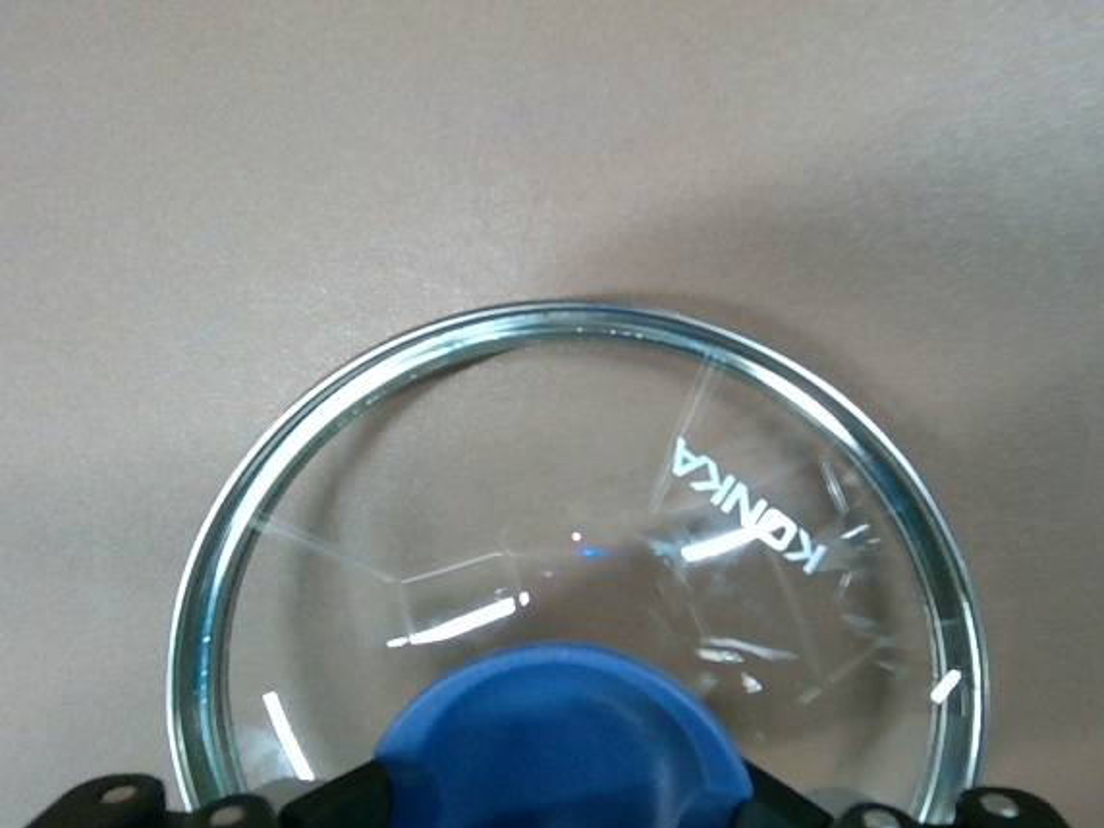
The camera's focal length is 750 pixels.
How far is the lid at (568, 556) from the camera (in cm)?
17.1
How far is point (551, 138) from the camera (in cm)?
16.0
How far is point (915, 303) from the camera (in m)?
0.163
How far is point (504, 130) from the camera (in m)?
0.160
